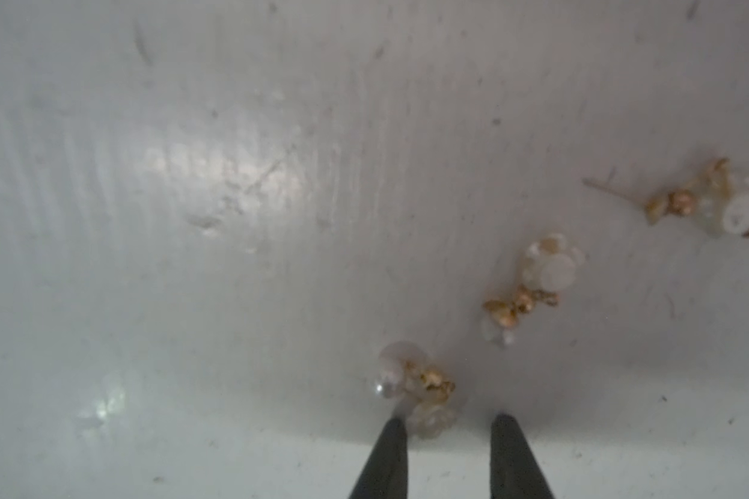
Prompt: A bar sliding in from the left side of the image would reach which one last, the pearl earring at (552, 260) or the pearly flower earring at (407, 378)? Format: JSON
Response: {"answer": "the pearl earring"}

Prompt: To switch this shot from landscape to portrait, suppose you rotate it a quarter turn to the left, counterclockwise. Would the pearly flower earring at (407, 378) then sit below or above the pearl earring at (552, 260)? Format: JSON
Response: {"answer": "below"}

